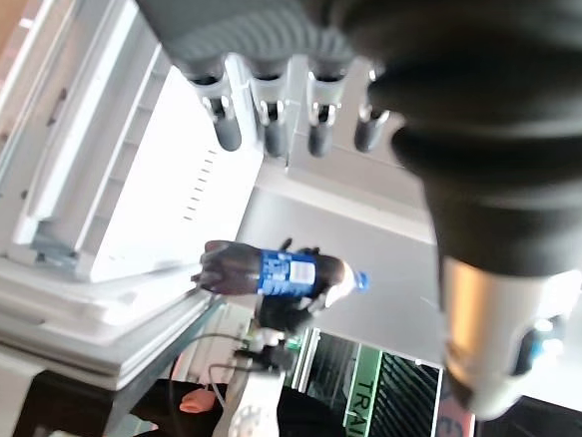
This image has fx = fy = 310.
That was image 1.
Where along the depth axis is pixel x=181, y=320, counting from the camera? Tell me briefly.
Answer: Looking through the camera, pixel x=181, y=320 is about 10.1 in away.
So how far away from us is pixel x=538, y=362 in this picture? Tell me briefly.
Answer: The distance from the camera to pixel x=538, y=362 is 3.3 in.
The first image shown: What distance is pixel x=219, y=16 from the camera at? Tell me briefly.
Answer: The range from the camera to pixel x=219, y=16 is 3.0 in.
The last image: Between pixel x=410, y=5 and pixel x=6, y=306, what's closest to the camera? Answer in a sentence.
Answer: Of pixel x=410, y=5 and pixel x=6, y=306, the lower depth value goes to pixel x=410, y=5.
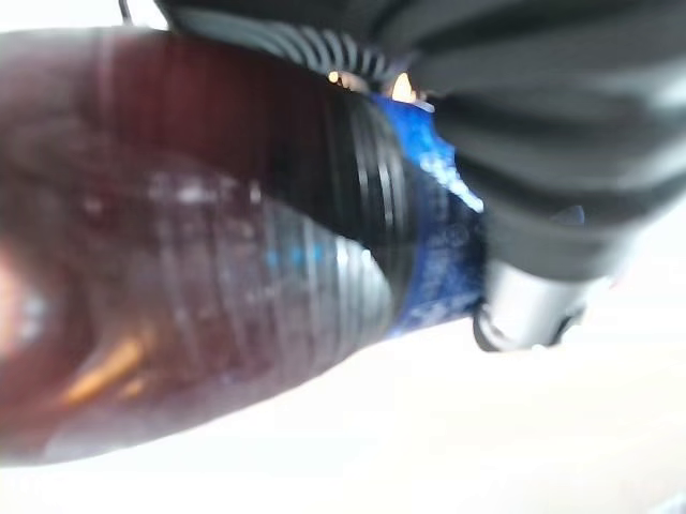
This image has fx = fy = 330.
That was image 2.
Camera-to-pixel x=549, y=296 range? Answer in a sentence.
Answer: In this image, the depth of pixel x=549, y=296 is roughly 2.8 in.
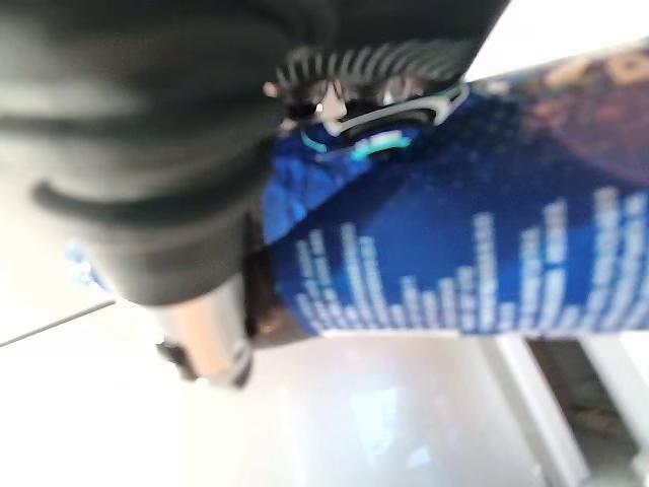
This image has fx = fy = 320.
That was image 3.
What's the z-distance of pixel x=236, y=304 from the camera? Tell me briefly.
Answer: Looking through the camera, pixel x=236, y=304 is about 3.3 in away.
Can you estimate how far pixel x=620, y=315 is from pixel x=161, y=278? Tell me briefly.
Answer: Straight-line distance, pixel x=161, y=278 to pixel x=620, y=315: 4.0 in.
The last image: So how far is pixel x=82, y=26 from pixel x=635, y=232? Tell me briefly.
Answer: Straight-line distance, pixel x=82, y=26 to pixel x=635, y=232: 3.8 in.
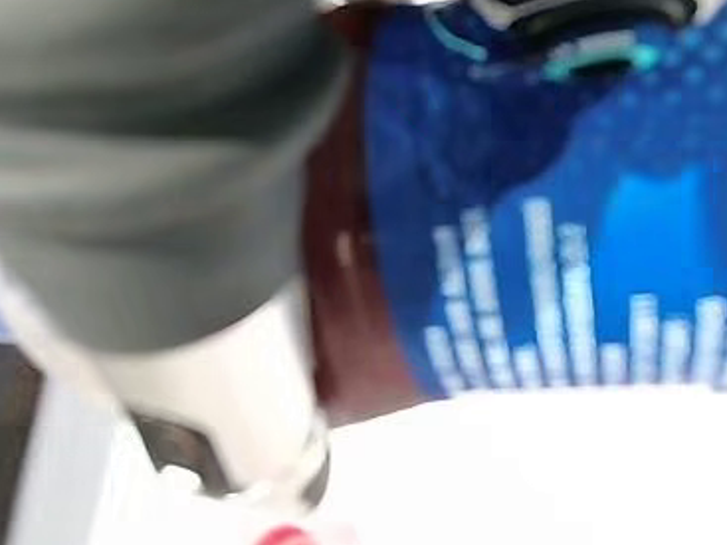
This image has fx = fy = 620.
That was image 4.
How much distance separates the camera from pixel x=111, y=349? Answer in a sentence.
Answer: From the look of it, pixel x=111, y=349 is 3.3 in from the camera.
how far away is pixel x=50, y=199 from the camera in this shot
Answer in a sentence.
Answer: Seen from the camera, pixel x=50, y=199 lies at a depth of 2.6 in.
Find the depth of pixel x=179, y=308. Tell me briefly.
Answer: The camera sees pixel x=179, y=308 at a depth of 3.3 in.
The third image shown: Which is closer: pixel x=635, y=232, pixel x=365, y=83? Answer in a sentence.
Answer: Of pixel x=635, y=232 and pixel x=365, y=83, nearest the camera position is pixel x=635, y=232.
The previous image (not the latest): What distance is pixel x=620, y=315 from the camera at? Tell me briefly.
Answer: From the lens, pixel x=620, y=315 is about 2.8 in away.
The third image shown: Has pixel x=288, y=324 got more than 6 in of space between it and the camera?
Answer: Nope
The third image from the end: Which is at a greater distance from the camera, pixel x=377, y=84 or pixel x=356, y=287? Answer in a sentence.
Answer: Of pixel x=377, y=84 and pixel x=356, y=287, the more distant from the viewpoint is pixel x=377, y=84.
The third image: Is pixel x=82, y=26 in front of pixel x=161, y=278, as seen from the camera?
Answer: Yep
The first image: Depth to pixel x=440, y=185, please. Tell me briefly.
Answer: Along the camera's viewing axis, pixel x=440, y=185 is 2.6 in out.
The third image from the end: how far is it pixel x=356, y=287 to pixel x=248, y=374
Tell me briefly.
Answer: The 3D distance between pixel x=356, y=287 and pixel x=248, y=374 comes to 1.0 in.
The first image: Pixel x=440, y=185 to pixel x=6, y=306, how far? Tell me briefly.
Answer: The distance separating pixel x=440, y=185 and pixel x=6, y=306 is roughly 9.6 in.
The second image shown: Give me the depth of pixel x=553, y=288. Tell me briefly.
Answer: Looking through the camera, pixel x=553, y=288 is about 2.8 in away.
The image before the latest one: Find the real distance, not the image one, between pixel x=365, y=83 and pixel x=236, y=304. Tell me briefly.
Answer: distance from pixel x=365, y=83 to pixel x=236, y=304 is roughly 2.7 in
